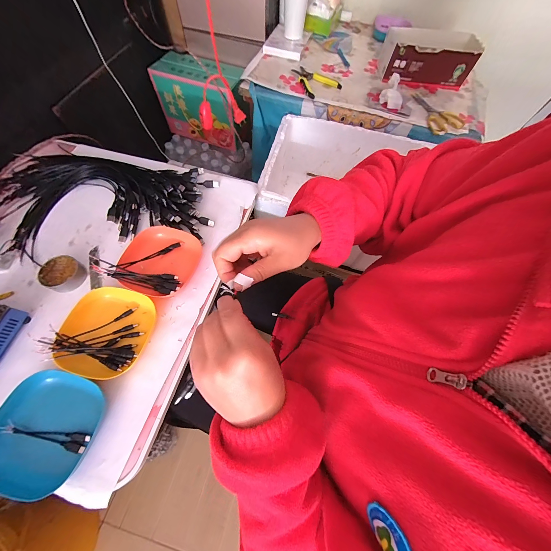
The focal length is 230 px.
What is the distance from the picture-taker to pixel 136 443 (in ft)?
1.11

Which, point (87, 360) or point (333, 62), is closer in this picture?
point (87, 360)

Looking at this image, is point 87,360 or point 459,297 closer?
point 459,297

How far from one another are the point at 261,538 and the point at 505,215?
0.34m

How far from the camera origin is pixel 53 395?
0.35 metres

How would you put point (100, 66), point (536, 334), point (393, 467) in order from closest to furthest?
point (536, 334), point (393, 467), point (100, 66)

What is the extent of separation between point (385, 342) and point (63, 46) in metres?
0.96

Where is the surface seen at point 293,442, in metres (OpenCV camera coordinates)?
(0.016, 0.143, 0.200)

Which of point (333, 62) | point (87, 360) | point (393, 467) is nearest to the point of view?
point (393, 467)

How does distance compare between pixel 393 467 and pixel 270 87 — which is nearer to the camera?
pixel 393 467

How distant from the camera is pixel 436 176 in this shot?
0.885 ft

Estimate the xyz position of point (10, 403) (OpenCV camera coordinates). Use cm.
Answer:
(-38.6, 18.7, 34.0)

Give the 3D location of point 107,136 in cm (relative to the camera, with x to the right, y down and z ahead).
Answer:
(-52.5, -43.6, 72.9)

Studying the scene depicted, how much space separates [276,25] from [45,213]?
37.54 inches

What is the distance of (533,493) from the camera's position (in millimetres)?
114

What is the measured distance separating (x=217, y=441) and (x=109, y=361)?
262mm

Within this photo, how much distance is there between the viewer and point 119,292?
42.1 centimetres

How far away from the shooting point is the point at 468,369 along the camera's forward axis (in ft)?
0.54

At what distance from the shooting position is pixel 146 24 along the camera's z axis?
0.75 m

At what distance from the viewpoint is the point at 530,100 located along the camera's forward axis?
122.5 cm

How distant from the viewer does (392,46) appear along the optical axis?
0.67 m

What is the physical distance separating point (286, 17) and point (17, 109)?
82.1 cm

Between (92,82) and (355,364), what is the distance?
96.1 cm
